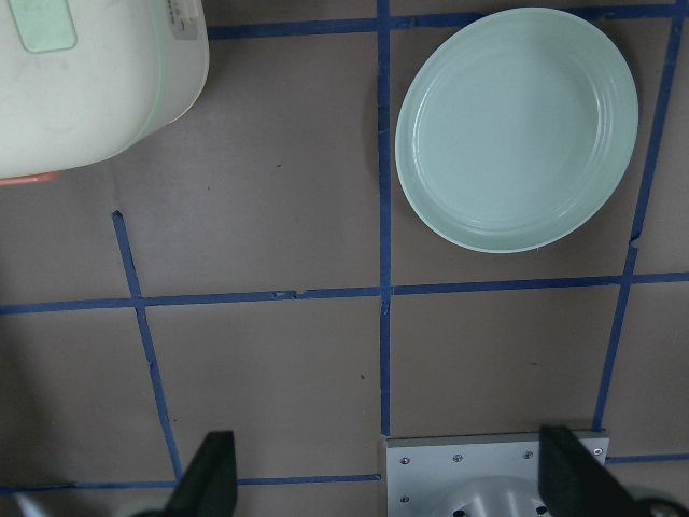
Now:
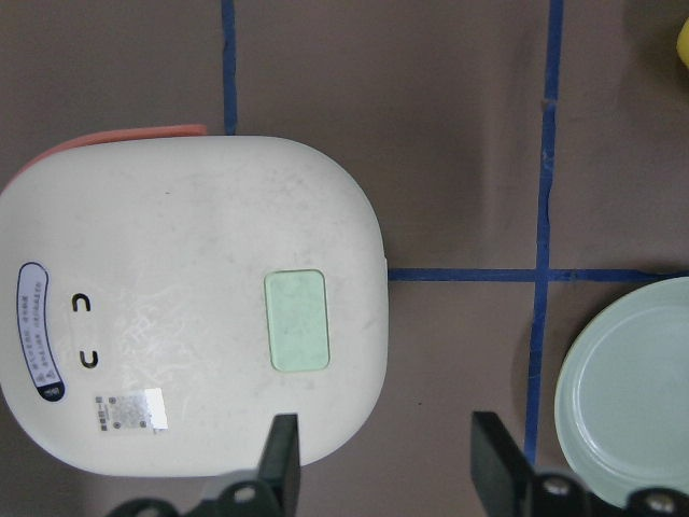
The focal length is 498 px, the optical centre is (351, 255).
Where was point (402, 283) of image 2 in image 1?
[247, 41]
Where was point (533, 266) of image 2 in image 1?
[374, 14]
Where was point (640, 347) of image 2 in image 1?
[478, 92]
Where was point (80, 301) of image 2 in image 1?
out of view
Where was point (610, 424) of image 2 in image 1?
[455, 172]
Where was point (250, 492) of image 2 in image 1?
on the gripper
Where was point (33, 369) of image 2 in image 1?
out of view
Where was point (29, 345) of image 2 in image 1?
out of view
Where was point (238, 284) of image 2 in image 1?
out of view
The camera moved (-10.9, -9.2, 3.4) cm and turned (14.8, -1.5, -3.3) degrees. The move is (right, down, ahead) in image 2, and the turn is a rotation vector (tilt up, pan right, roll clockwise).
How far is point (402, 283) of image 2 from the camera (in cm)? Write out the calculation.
Match in image 1: (247, 41)
Lens distortion: small
With the camera's turn undone = (247, 41) rotated by (-14.8, 1.5, 3.3) degrees = (276, 177)
Parallax in x = 276 - 402 = -126 px
Pixels from centre = 276 - 351 = -75 px
Depth = (focal length × move right - pixels from centre × move ahead) / parallax = (498 × (-10.9) - (-75) × 3.4) / (-126) = (-5428.2 - (-255)) / (-126) = -5173.2 / (-126) = 41.1 cm
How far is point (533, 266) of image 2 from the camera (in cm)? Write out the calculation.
Match in image 1: (374, 14)
Lens distortion: small
With the camera's turn undone = (374, 14) rotated by (-14.8, 1.5, 3.3) degrees = (394, 160)
Parallax in x = 394 - 533 = -139 px
Pixels from centre = 394 - 351 = 43 px
Depth = (focal length × move right - pixels from centre × move ahead) / parallax = (498 × (-10.9) - 43 × 3.4) / (-139) = (-5428.2 - 146.2) / (-139) = -5574.4 / (-139) = 40.1 cm
